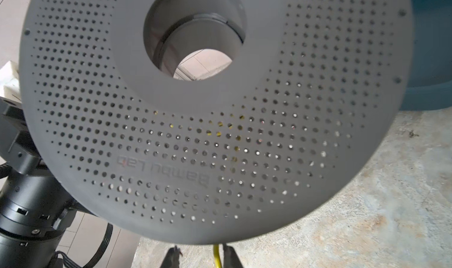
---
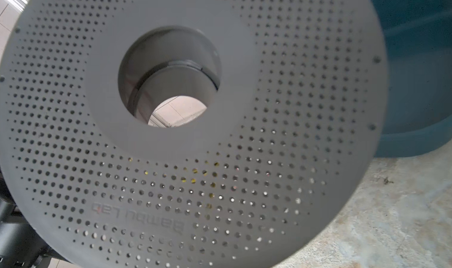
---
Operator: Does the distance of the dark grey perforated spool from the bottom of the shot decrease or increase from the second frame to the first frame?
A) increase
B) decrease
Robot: A
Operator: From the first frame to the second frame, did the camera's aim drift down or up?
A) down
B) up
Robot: B
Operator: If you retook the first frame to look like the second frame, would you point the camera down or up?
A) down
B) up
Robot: B
